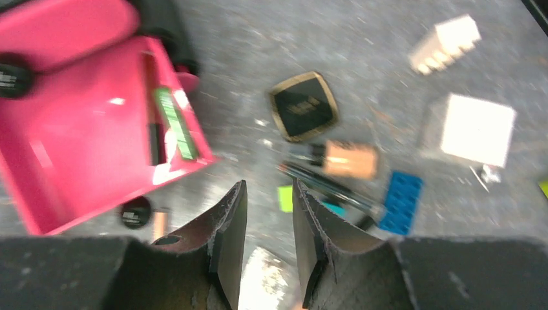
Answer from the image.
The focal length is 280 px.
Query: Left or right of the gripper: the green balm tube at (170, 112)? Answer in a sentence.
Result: The green balm tube at (170, 112) lies to the gripper's left.
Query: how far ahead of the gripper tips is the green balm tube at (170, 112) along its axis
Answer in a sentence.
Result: The forward distance from the fingertips along the approach axis to the green balm tube at (170, 112) is 10.3 cm.
